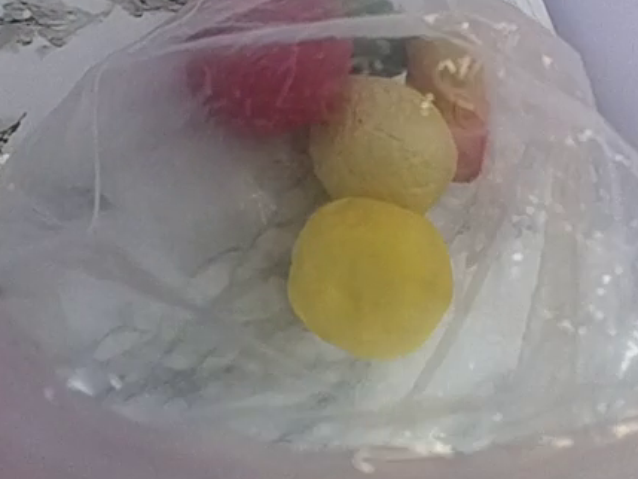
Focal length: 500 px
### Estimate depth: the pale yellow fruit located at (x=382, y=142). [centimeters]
22.3

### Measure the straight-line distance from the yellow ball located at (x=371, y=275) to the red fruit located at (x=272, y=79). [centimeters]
10.0

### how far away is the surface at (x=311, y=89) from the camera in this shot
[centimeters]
22.5

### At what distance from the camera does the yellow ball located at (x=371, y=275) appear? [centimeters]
20.4

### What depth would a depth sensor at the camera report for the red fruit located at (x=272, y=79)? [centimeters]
22.4

